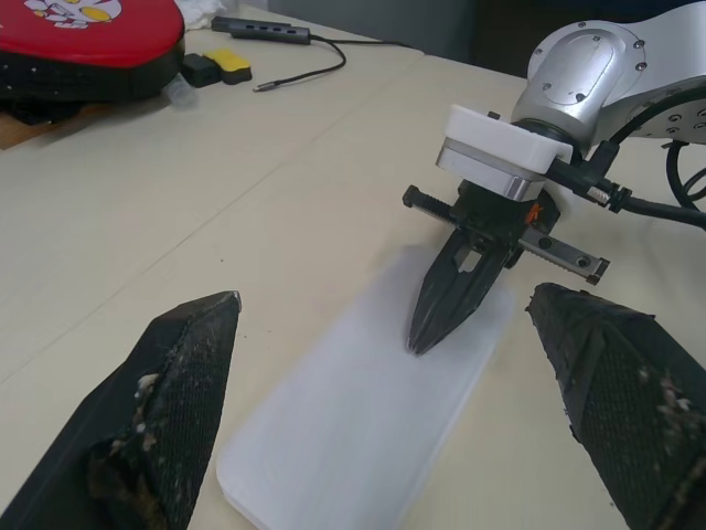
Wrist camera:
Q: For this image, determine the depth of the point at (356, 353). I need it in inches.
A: Around 10.5 inches.
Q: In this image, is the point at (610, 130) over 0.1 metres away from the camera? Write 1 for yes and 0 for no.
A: 1
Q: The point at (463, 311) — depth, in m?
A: 0.247 metres or so.
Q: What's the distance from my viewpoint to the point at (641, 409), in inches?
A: Maybe 2.6 inches.
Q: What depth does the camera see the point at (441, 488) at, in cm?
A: Roughly 22.0 centimetres from the viewpoint.
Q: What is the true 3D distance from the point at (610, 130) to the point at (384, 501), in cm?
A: My estimate is 23.5 centimetres.
